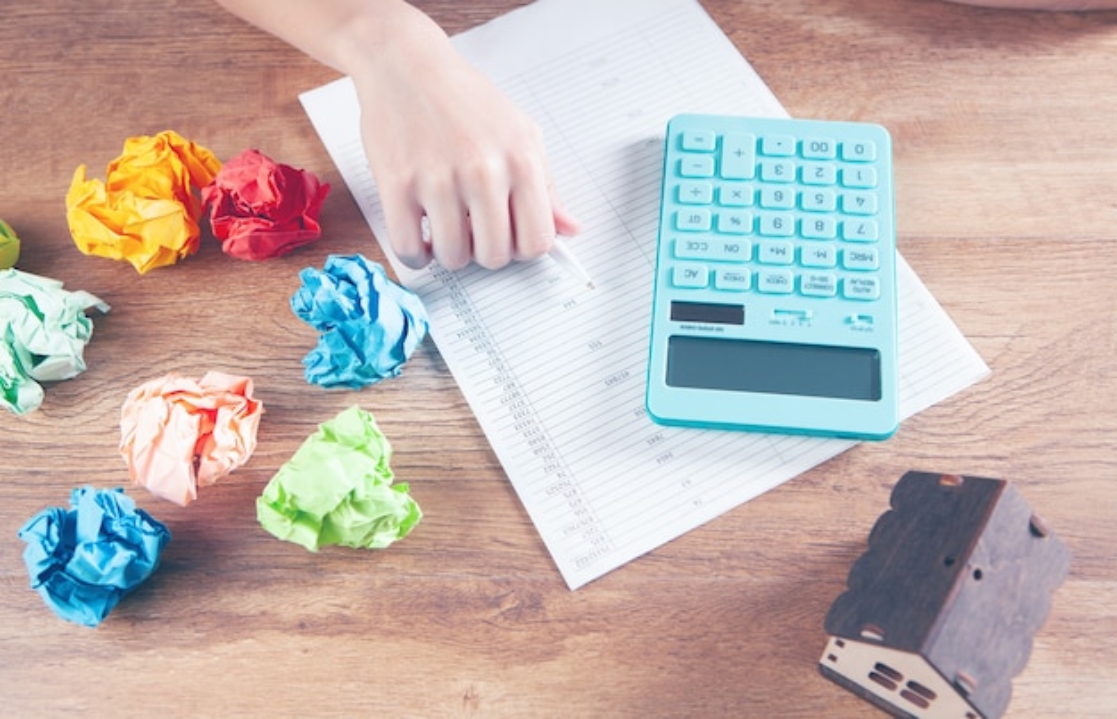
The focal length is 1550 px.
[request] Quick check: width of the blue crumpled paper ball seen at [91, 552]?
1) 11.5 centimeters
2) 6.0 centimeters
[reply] 2)
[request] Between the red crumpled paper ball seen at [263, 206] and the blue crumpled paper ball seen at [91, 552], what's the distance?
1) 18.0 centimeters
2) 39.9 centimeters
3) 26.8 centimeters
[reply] 1)
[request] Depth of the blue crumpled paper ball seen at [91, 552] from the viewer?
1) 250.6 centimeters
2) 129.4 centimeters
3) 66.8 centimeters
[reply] 3)
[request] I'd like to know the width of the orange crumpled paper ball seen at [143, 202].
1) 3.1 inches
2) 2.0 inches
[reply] 1)
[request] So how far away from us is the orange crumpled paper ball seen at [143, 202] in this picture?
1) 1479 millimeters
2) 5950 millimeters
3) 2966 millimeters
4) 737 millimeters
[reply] 4)
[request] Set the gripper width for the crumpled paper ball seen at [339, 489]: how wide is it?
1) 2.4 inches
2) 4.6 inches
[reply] 1)
